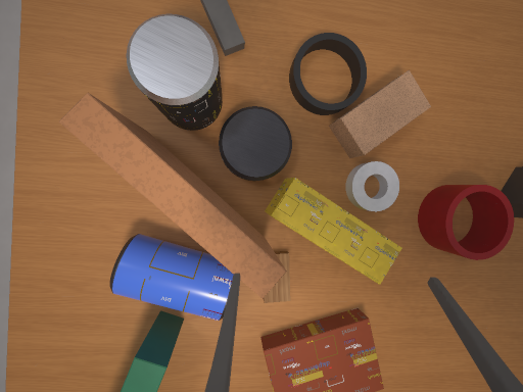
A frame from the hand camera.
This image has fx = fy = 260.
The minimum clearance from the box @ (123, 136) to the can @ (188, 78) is 0.027 meters.
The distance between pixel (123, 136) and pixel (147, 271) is 0.140 meters.
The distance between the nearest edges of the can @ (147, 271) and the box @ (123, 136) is 0.013 meters.
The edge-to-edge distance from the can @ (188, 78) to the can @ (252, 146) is 0.014 meters.
